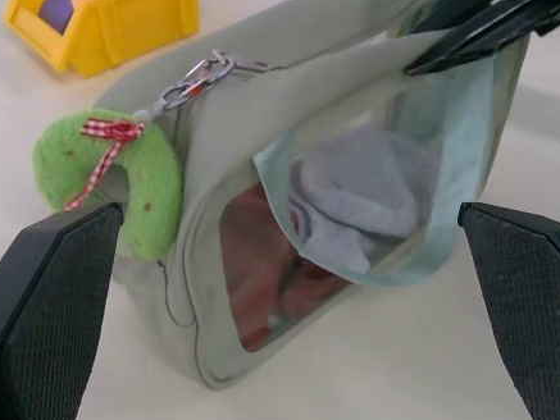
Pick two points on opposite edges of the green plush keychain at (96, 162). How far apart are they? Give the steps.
Real size ≈ 6.1 cm
Edge pixels: (44, 132), (180, 210)
Size in the image = √((180 - 44)² + (210 - 132)²) = 157 px
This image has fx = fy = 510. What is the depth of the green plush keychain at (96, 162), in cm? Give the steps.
Depth = focal length · real size / size in the image = 510 · 6.1 / 157 = 19.8 cm
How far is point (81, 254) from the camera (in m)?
0.080
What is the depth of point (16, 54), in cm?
49.9
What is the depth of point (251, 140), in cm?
19.0
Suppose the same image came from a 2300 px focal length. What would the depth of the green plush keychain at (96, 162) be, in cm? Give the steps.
Depth = focal length · real size / size in the image = 2300 · 6.1 / 157 = 89.4 cm
